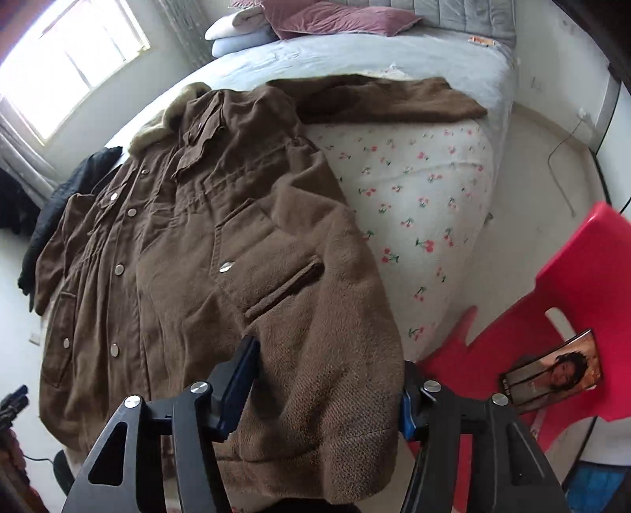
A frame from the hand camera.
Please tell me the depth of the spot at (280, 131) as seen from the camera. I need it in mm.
265 mm
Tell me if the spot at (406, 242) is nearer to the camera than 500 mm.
yes
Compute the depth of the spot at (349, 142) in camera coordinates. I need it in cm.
29.1 cm
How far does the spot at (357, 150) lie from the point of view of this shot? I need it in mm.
282 mm
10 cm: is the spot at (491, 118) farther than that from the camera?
yes
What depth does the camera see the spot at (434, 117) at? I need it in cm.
28.1 cm
